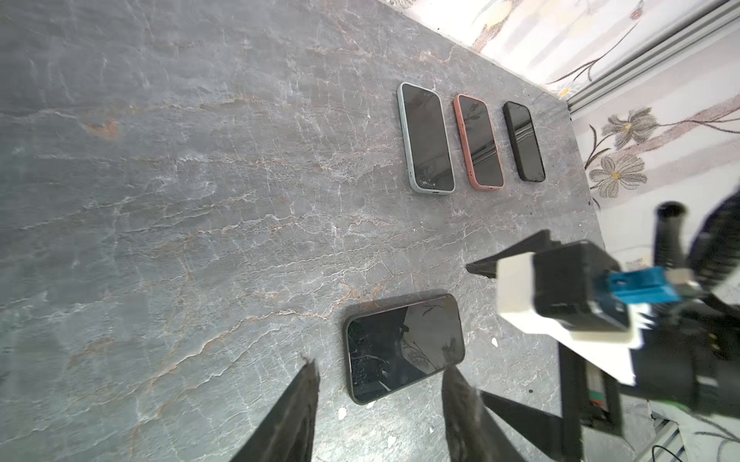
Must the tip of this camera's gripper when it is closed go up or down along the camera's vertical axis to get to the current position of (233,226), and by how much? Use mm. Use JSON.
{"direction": "up", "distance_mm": 52}

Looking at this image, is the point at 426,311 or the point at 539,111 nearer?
the point at 426,311

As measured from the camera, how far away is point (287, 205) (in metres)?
0.25

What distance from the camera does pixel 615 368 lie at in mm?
144

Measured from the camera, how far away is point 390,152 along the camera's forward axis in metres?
0.33

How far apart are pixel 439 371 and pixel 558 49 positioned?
0.67 metres

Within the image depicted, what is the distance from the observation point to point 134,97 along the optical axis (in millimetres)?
211

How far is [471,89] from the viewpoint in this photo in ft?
1.51

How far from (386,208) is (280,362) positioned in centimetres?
18.3

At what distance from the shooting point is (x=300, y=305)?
237 millimetres

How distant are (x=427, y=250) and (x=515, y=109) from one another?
362mm

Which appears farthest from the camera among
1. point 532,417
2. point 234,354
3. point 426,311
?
point 426,311

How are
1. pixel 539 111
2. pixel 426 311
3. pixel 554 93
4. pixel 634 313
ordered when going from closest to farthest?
pixel 634 313
pixel 426 311
pixel 539 111
pixel 554 93

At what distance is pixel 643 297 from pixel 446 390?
93 mm

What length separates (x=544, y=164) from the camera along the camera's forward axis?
529 mm

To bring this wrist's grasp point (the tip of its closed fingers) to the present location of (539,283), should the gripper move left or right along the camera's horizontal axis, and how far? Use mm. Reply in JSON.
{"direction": "right", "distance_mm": 75}

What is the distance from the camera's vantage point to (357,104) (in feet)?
1.06

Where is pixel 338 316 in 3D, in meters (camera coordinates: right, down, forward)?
(-0.040, 0.081, 0.254)

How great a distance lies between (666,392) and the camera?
0.474 feet

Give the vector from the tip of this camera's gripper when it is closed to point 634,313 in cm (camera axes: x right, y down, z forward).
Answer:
(11.5, -1.5, 2.2)

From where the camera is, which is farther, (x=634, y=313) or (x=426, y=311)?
(x=426, y=311)

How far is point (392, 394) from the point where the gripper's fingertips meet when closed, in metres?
0.20

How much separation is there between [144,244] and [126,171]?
0.06 metres

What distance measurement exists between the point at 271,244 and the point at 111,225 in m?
0.11

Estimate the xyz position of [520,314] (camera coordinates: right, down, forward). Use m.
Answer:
(0.067, 0.038, 0.122)

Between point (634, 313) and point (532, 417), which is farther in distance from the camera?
point (532, 417)

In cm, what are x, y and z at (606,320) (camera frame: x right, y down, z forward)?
(9.6, 3.6, 10.9)
